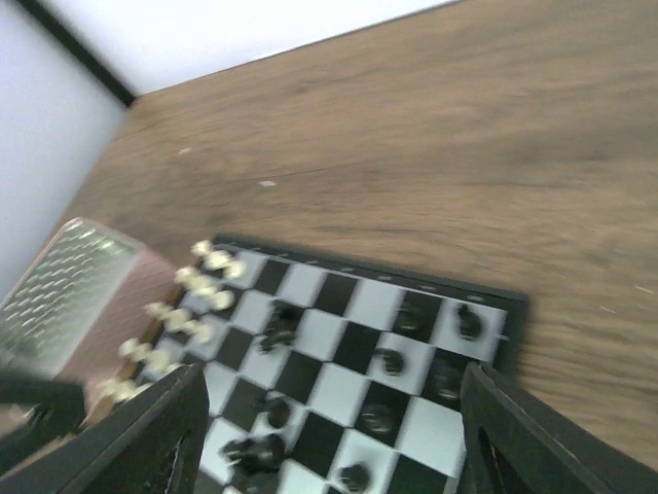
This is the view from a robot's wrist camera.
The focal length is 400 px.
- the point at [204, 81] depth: 62.9cm
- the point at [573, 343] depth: 22.7cm
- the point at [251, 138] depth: 48.4cm
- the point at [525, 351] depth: 23.6cm
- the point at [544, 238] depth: 26.6cm
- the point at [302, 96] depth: 48.3cm
